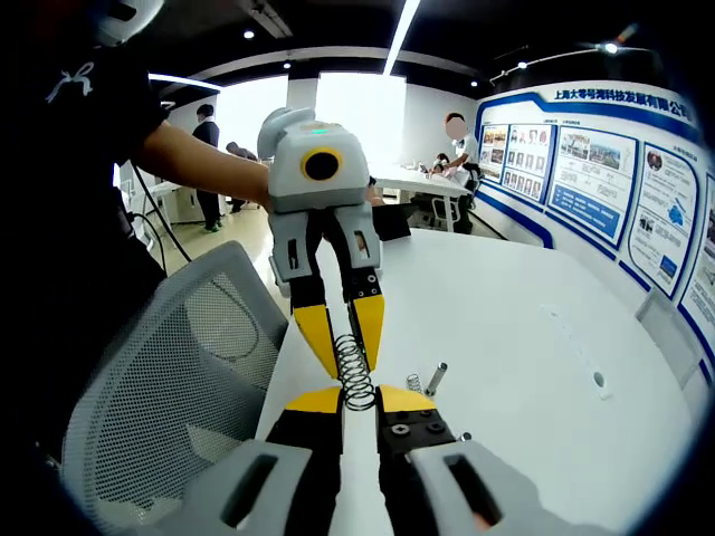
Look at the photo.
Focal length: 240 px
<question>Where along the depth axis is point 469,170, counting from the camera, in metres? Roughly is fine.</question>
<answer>roughly 2.31 m</answer>
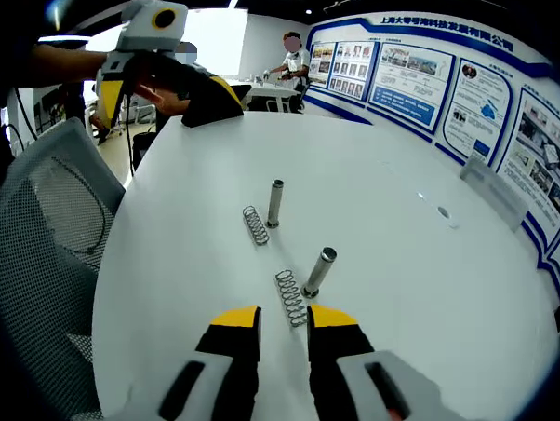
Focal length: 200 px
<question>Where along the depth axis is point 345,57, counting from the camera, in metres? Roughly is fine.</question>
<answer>roughly 2.49 m</answer>
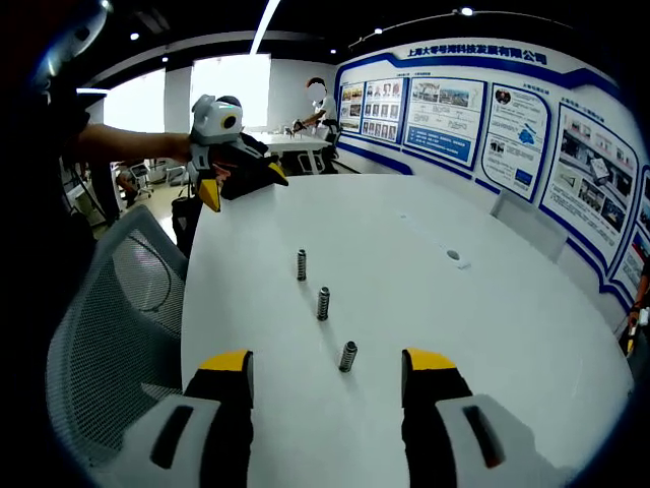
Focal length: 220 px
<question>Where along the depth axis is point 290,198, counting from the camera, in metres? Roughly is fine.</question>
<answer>roughly 0.68 m</answer>
